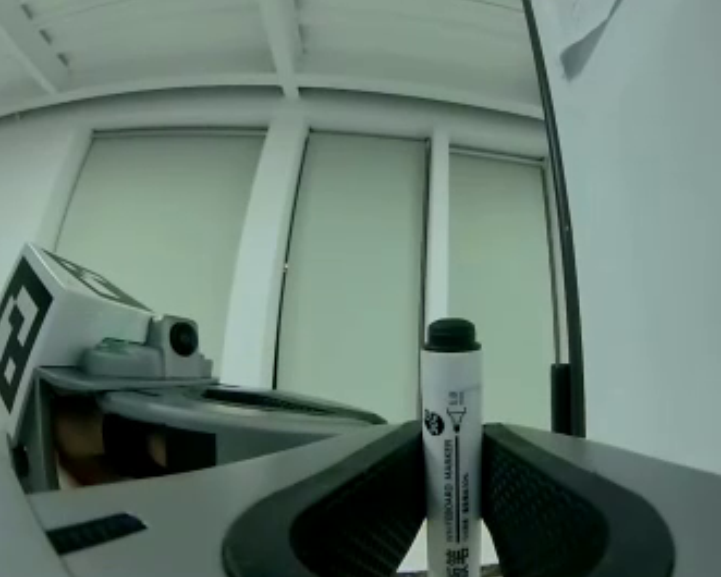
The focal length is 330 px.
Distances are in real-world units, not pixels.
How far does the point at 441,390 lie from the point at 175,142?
2.50m

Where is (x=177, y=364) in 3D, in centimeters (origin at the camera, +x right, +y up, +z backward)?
(-8.9, -3.7, -15.8)

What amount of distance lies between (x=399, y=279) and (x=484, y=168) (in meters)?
0.88

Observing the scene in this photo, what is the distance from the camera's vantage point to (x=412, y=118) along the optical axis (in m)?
1.74

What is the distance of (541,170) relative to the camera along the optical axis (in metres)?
1.79

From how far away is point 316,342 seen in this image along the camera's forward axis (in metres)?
1.77

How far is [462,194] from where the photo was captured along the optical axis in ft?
5.94

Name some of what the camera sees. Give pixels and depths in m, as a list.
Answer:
- marker (451, 510): 0.089 m

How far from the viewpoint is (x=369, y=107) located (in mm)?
1770

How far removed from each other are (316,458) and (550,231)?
2.03 meters

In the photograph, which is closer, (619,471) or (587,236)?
(619,471)

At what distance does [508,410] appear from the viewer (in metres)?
1.63

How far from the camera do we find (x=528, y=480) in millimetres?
67

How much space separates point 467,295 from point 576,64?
5.250ft

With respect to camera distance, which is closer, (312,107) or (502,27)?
(502,27)

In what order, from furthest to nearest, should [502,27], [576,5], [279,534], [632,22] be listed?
[502,27], [576,5], [632,22], [279,534]

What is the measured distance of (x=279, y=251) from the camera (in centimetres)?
176.7

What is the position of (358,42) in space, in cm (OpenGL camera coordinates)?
(-8.2, 135.2, -157.4)
